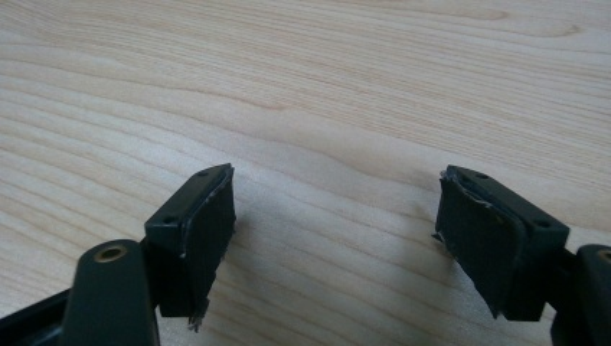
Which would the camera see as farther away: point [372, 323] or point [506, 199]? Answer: Point [372, 323]
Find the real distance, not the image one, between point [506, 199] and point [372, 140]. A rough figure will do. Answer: 6 centimetres
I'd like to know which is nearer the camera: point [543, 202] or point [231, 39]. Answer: Point [543, 202]
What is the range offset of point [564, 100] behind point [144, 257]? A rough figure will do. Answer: 7 centimetres
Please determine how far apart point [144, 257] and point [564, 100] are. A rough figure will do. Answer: 17 centimetres
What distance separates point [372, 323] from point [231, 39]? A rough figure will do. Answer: 14 centimetres
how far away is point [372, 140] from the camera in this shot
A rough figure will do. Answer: 13 centimetres
